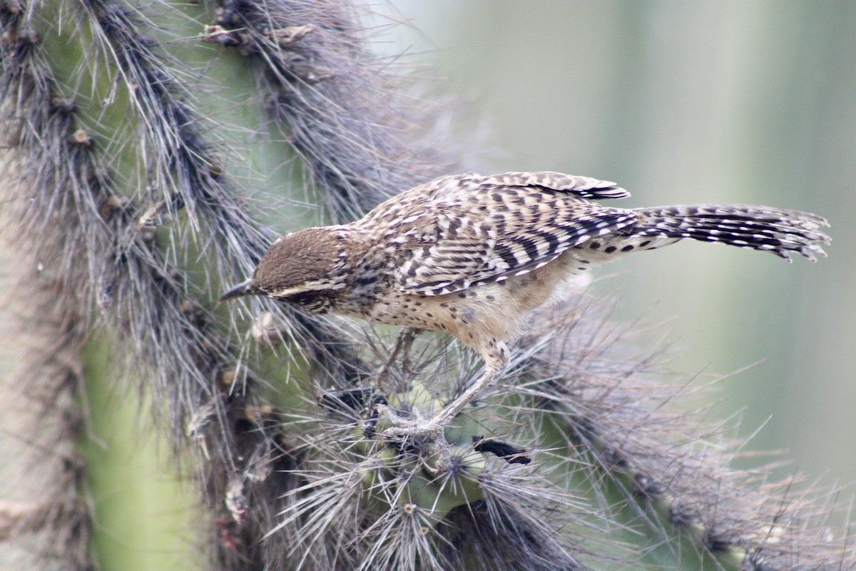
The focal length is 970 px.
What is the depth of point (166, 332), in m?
0.295
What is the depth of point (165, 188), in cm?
28.2
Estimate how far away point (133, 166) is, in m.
0.291
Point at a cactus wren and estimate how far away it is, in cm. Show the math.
Position in the image: (493, 258)
Opposite edges: (224, 296), (823, 219)
Span in pixels = √((823 - 224)² + (296 - 219)²) = 604 px
True span ≈ 19.0 cm
Depth = focal length × true span / span in pixels = 970 × 19.0 / 604 = 30.5 cm
